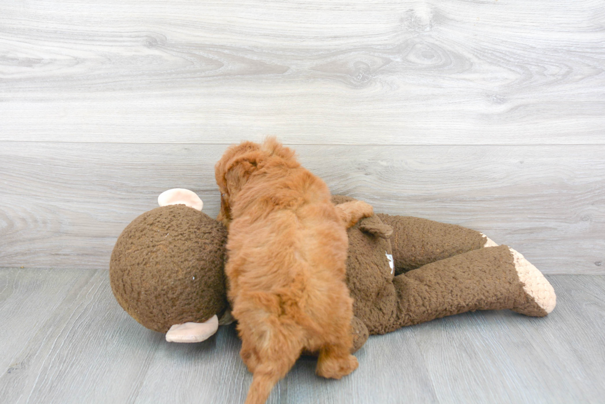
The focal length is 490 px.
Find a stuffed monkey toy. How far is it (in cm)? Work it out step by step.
Position in the image: (375, 272)
Edges: (109, 266), (547, 281)
Apparent size = √((547 − 109)² + (281 − 266)²) = 438 px
Actual size ≈ 63.0 cm
Distance from the camera = focal length × actual size ÷ apparent size = 490 × 63.0 ÷ 438 = 70.5 cm
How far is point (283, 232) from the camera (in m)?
0.58
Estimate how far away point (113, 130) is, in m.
0.79
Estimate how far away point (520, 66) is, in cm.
77.3
